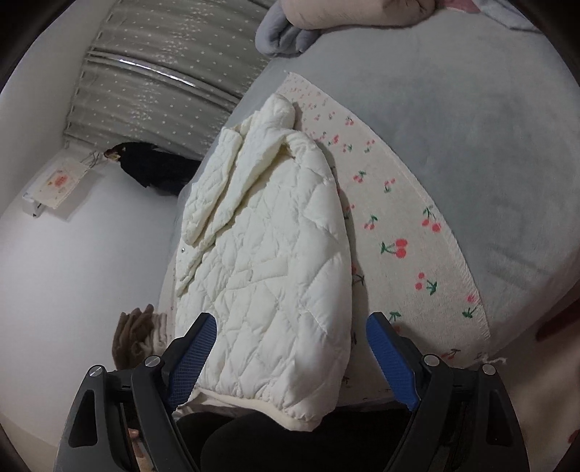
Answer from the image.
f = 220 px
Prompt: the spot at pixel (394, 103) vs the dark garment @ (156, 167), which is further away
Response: the dark garment @ (156, 167)

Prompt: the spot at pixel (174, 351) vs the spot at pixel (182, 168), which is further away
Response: the spot at pixel (182, 168)

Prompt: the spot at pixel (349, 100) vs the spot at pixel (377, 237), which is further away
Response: the spot at pixel (349, 100)

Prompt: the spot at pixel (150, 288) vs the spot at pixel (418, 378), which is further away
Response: the spot at pixel (150, 288)

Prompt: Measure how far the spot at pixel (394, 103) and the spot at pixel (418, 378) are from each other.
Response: approximately 21.6cm

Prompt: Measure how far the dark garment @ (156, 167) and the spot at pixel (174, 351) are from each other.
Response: approximately 271.4cm

